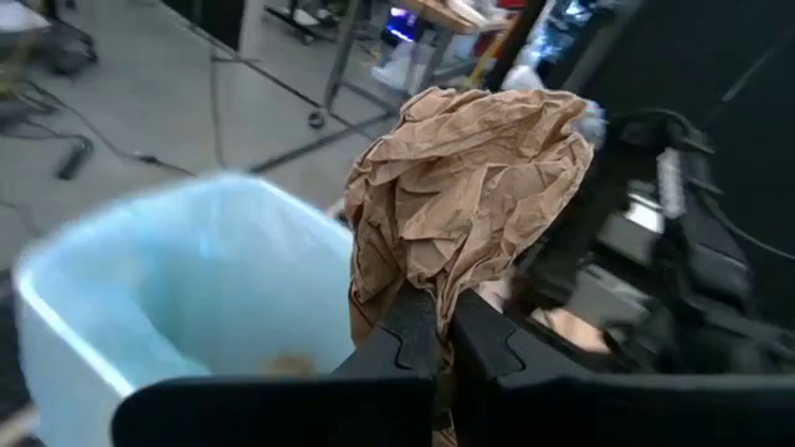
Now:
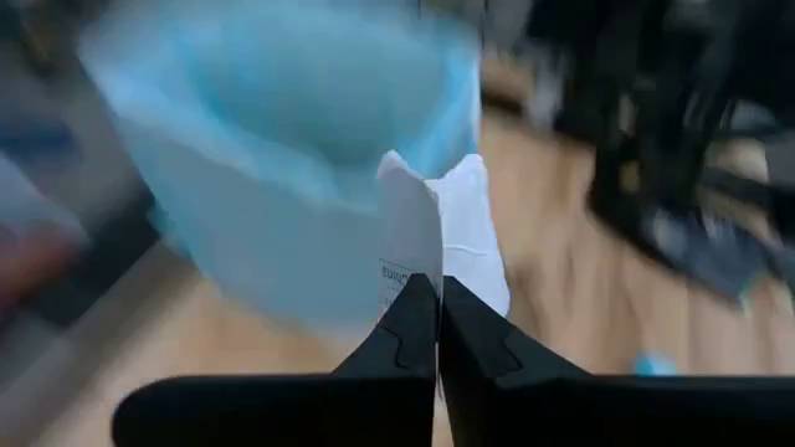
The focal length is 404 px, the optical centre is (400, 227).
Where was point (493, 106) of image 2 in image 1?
hidden
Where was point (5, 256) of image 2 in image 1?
out of view
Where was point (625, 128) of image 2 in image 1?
hidden
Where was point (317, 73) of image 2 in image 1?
[276, 259]
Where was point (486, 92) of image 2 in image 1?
hidden
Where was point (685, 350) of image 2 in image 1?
out of view
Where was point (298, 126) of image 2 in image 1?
[241, 300]
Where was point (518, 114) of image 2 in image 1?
hidden
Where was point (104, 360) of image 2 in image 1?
out of view
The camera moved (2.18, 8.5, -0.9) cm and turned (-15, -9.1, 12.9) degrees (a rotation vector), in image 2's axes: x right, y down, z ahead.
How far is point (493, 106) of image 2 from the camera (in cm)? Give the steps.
Match in image 1: hidden, so can't triangulate
Estimated depth ≈ 77.4 cm
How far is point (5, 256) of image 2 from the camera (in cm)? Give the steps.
Match in image 1: out of view, so can't triangulate
Estimated depth ≈ 99.2 cm
